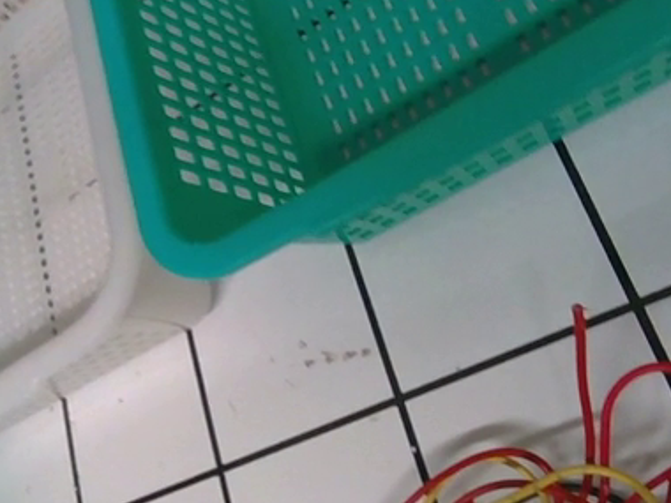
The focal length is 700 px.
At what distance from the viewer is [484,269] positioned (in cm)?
29.6

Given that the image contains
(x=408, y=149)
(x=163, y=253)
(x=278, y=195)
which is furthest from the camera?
(x=278, y=195)

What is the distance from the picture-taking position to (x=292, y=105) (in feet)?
1.178

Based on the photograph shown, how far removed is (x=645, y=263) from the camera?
268 millimetres

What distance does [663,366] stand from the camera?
9.19 inches

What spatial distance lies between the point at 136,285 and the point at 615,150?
0.191 meters

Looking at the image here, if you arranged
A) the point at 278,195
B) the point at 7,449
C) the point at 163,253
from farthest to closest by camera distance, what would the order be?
the point at 7,449
the point at 278,195
the point at 163,253

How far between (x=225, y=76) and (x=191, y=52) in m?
0.019

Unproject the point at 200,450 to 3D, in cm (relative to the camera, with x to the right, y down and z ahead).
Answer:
(-6.8, 10.0, 33.9)

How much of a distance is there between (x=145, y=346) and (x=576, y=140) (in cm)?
21.9

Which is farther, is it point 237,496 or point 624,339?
point 237,496

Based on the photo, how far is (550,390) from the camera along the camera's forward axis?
0.889ft

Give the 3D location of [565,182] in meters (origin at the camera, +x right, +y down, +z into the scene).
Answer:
(0.092, -0.027, 0.291)

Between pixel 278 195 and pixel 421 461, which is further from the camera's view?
pixel 278 195

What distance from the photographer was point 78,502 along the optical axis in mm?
369

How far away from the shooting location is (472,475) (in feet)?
0.902

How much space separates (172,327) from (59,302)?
114 millimetres

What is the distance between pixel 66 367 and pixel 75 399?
0.479 ft

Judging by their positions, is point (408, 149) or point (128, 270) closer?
point (408, 149)

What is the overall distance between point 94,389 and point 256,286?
4.77 inches

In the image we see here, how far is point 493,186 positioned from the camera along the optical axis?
30.5 centimetres

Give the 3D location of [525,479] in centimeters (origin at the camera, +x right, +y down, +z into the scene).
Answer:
(7.3, 8.7, 26.6)

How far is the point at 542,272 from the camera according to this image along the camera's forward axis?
0.934 feet
